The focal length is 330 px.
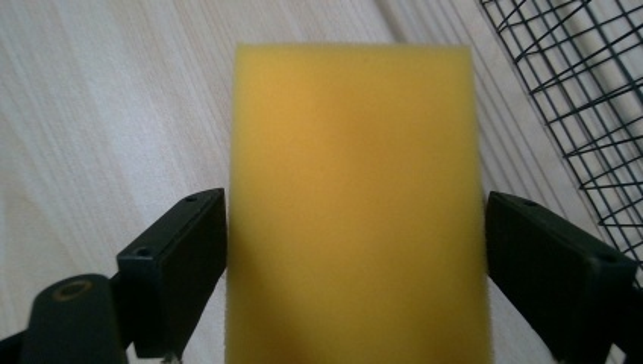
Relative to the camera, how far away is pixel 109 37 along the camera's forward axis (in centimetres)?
12.6

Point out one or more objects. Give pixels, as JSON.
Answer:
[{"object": "yellow sponge", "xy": [357, 205]}]

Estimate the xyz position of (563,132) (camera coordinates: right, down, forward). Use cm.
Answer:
(9.3, -1.9, 12.5)

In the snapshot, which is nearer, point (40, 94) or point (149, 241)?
point (149, 241)

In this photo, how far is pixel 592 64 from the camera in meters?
0.128

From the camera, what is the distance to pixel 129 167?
0.120 metres

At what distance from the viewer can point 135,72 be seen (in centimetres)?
12.4

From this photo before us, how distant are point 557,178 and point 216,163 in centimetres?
12.8

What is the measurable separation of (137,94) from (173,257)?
86 mm

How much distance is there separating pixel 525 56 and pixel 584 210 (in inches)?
2.46

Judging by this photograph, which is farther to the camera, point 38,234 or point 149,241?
point 38,234

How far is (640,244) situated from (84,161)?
8.08 inches

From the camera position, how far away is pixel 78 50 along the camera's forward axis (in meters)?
0.125

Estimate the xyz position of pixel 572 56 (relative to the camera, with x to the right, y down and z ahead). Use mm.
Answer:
(99, -49, 129)

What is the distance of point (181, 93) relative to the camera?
124 mm

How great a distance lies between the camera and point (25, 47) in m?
0.124

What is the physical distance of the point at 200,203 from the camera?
8.1 centimetres
